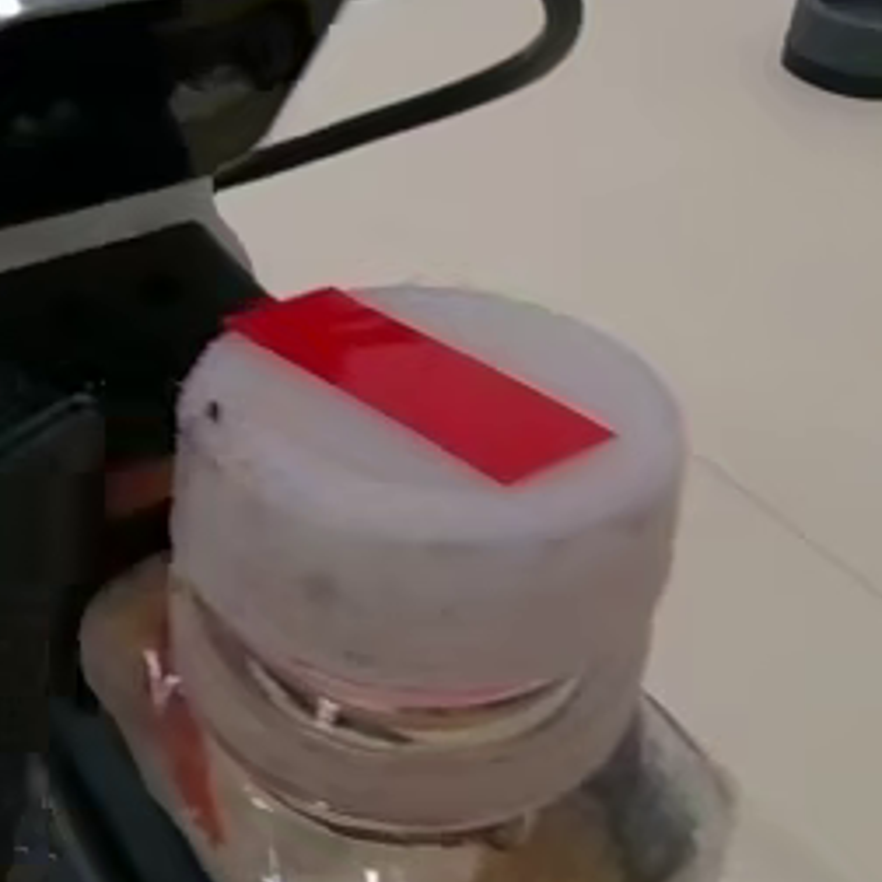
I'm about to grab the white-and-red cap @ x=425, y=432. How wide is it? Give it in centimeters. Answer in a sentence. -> The span of the white-and-red cap @ x=425, y=432 from edge to edge is 3.9cm.
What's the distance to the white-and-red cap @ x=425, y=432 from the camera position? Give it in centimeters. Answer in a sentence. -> The range from the camera to the white-and-red cap @ x=425, y=432 is 10.6cm.
